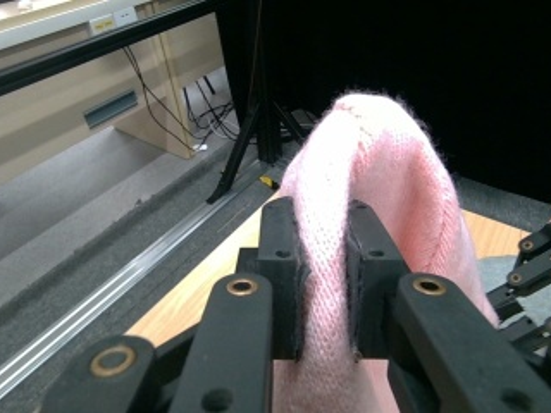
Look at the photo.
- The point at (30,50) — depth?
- 104 centimetres
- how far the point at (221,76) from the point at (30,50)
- 139 centimetres
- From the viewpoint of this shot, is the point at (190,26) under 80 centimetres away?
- nope
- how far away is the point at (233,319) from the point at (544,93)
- 136 centimetres
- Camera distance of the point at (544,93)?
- 109 centimetres
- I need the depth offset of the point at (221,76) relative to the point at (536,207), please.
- 104 centimetres
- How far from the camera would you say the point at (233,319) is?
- 6 centimetres
